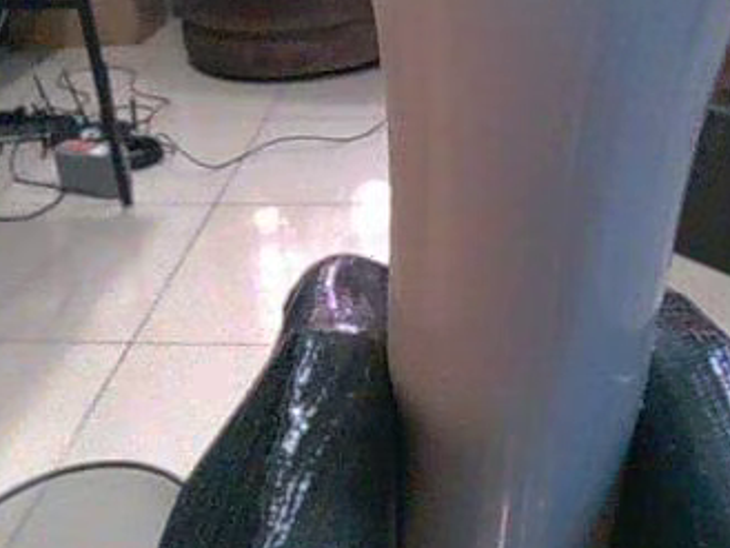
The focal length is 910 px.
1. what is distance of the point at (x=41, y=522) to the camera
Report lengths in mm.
approximately 831 millimeters
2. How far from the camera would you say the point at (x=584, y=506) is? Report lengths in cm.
approximately 7 centimeters
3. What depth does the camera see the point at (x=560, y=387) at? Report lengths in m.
approximately 0.06 meters
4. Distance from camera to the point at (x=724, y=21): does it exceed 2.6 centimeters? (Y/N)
Y
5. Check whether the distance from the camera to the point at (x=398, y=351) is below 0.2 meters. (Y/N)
Y
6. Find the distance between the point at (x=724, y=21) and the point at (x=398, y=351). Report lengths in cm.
approximately 3 centimeters
